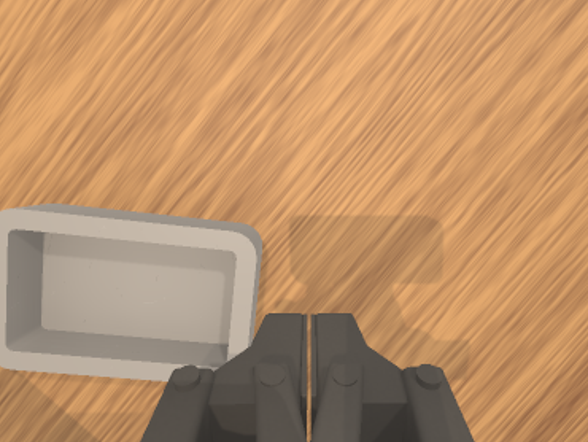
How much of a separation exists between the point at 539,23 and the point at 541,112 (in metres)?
0.039

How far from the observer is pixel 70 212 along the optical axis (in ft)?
0.481

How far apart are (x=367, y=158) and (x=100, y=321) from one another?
14.2cm

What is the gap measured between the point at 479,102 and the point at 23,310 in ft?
0.710

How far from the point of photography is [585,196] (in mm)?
158

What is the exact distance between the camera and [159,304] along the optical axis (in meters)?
0.167

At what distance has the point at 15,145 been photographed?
16.1 centimetres

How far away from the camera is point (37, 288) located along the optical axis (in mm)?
164

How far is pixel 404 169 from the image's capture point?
0.519 ft

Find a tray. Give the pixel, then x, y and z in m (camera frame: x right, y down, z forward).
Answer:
(118, 291), at (-0.078, 0.031, 0.166)

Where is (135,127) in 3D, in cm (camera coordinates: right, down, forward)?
(-6.8, -4.1, 15.9)

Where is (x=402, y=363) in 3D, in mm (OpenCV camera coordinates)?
(54, 69, 172)

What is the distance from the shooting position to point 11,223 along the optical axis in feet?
0.469

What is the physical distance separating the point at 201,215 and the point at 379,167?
84mm

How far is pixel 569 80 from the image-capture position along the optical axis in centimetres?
15.1
